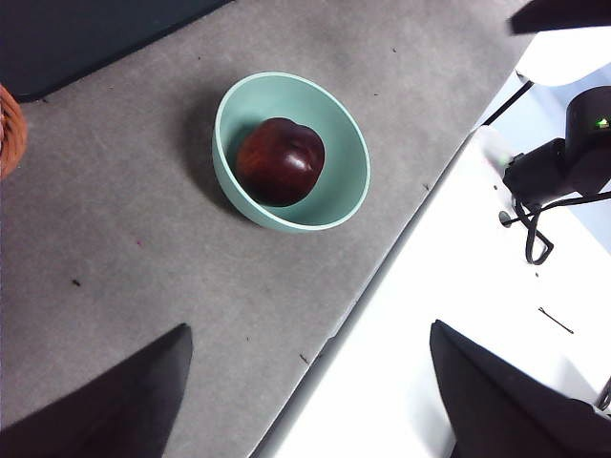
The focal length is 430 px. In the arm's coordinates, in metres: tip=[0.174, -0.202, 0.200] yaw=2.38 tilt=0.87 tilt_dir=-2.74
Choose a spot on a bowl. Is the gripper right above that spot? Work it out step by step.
Bowl: at (353, 181)
Going straight down, the gripper lands at: (189, 384)
Error right in the picture ≈ 0.099 m
Error up in the picture ≈ 0.148 m
Picture right, in the arm's axes = (cos(yaw), sin(yaw)) = (cos(2.38), sin(2.38)) = (-0.724, 0.690)
Picture up, in the arm's axes = (-sin(yaw), cos(yaw)) = (-0.690, -0.724)
Move = error right · picture right + error up · picture up = 0.099 · (-0.724, 0.690) + 0.148 · (-0.690, -0.724) = (-0.174, -0.039) m
Target = tip + move = (0.174, -0.202) + (-0.174, -0.039) = (0.000, -0.241) m
Distance to move = √((-0.174)² + (-0.039)²) = 0.178 m
Lined up (within 0.02 m)? 0.178 ≥ 0.02, so no
